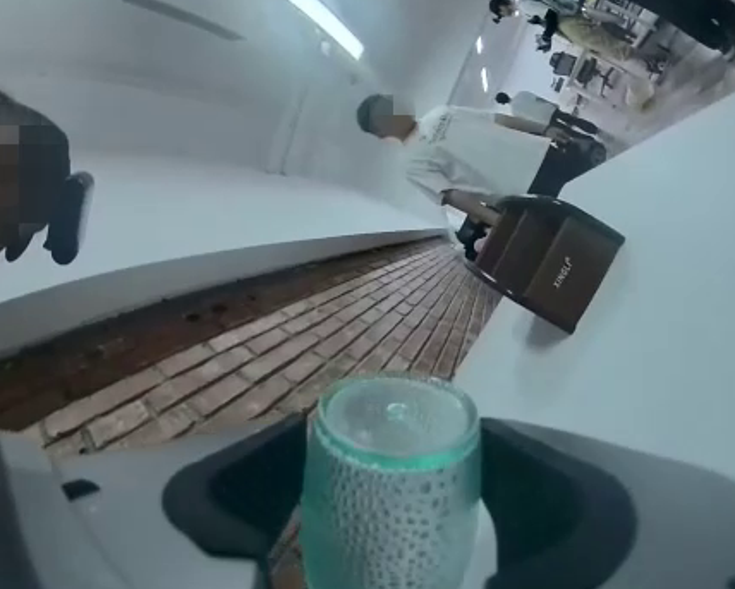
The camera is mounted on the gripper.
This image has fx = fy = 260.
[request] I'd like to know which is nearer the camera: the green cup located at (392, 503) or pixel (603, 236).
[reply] green cup located at (392, 503)
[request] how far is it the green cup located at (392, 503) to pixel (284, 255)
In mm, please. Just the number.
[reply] 875
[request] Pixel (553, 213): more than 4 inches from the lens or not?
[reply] Yep.
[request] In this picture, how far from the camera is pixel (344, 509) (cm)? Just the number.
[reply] 7
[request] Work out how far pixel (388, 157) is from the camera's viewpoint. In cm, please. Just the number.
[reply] 315
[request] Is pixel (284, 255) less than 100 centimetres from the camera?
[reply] Yep.
